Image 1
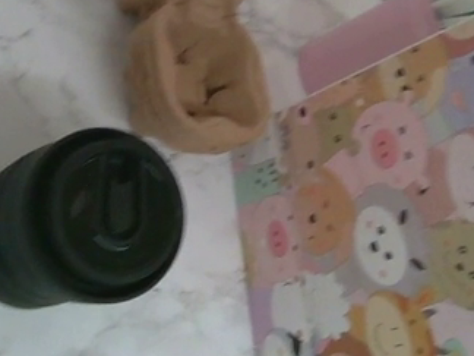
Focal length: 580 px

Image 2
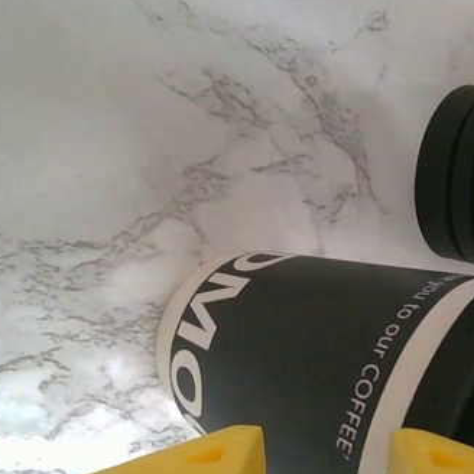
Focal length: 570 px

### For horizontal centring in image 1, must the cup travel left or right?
Right.

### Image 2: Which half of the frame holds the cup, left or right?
Right.

